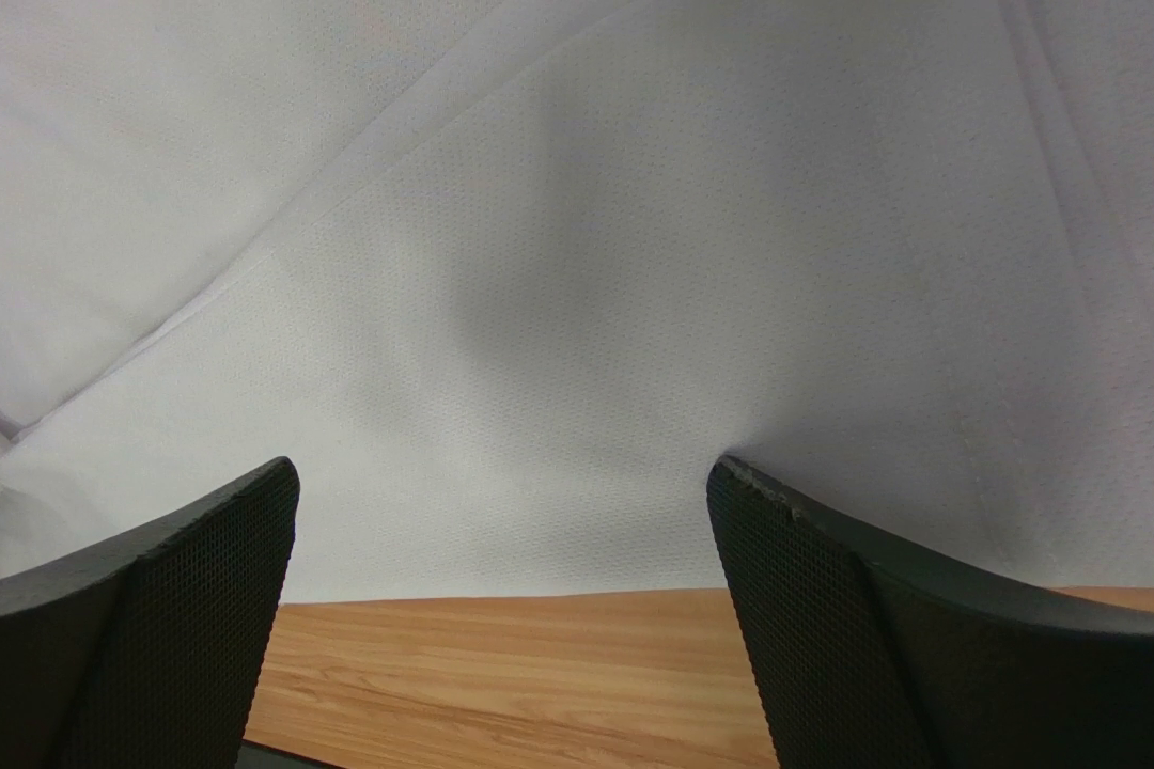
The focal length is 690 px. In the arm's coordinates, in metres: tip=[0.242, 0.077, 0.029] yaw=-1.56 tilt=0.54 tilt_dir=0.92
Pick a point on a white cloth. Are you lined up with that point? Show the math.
White cloth: at (687, 231)
Spot straight below the gripper: (545, 412)
Offset right in the picture ≈ 0.029 m
Offset up in the picture ≈ 0.050 m
Picture right, in the arm's axes = (cos(yaw), sin(yaw)) = (cos(-1.56), sin(-1.56)) = (0.011, -1.000)
Picture up, in the arm's axes = (-sin(yaw), cos(yaw)) = (1.000, 0.011)
Move = offset right · picture right + offset up · picture up = 0.029 · (0.011, -1.000) + 0.050 · (1.000, 0.011) = (0.050, -0.028) m
New position = tip + move = (0.242, 0.077) + (0.050, -0.028) = (0.292, 0.049) m
Distance to move = √(0.050² + (-0.028)²) = 0.057 m
Lined up (within 0.02 m)? 0.057 ≥ 0.02, so no
